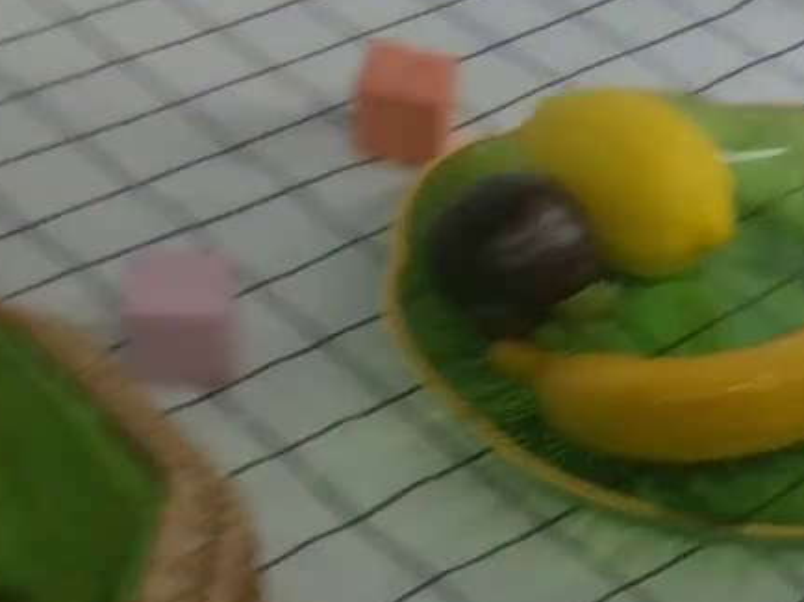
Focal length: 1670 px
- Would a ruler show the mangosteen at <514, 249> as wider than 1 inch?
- yes
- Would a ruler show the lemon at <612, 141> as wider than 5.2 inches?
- no
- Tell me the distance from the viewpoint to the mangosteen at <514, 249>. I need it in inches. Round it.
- 23 inches or so.
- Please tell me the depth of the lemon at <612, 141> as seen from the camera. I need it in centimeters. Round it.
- It's roughly 61 centimeters from the lens.
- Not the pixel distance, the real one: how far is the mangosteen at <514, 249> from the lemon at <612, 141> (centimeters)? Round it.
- About 7 centimeters apart.
